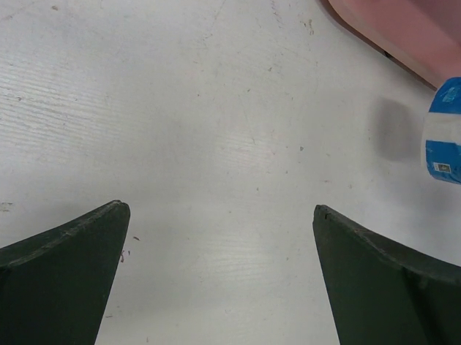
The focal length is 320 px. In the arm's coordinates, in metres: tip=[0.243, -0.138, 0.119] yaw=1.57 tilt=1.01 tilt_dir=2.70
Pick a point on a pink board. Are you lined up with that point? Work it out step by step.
Pink board: pixel (426, 27)
Going straight down, the gripper lands at: (142, 193)
Error right in the picture ≈ 0.354 m
Error up in the picture ≈ 0.205 m
Picture right, in the arm's axes = (cos(yaw), sin(yaw)) = (cos(1.57), sin(1.57)) = (0.001, 1.000)
Picture up, in the arm's axes = (-sin(yaw), cos(yaw)) = (-1.000, 0.001)
Move = error right · picture right + error up · picture up = 0.354 · (0.001, 1.000) + 0.205 · (-1.000, 0.001) = (-0.205, 0.354) m
Target = tip + move = (0.243, -0.138) + (-0.205, 0.354) = (0.038, 0.216) m
Distance to move = √((-0.205)² + 0.354²) = 0.409 m
Lined up (within 0.02 m)? 0.409 ≥ 0.02, so no
